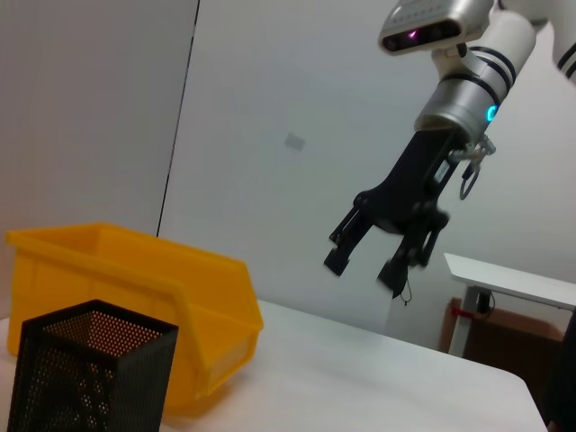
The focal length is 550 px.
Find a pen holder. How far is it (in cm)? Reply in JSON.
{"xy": [90, 369], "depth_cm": 32.8}
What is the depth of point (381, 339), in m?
0.81
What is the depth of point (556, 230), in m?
2.63
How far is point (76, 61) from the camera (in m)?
0.62
